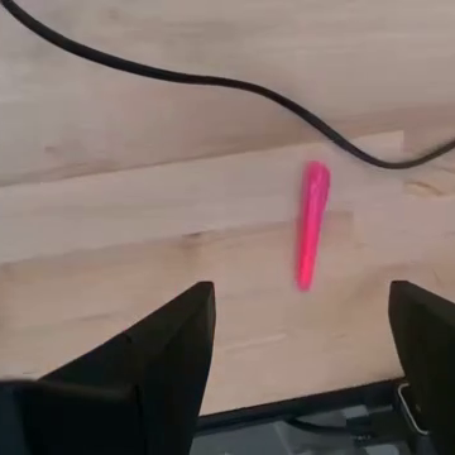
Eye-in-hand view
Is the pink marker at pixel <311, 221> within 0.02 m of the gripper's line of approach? no
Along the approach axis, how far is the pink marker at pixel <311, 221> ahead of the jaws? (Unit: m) 0.152 m
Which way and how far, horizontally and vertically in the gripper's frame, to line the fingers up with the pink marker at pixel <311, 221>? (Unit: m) 0.017 m right; 0.029 m down
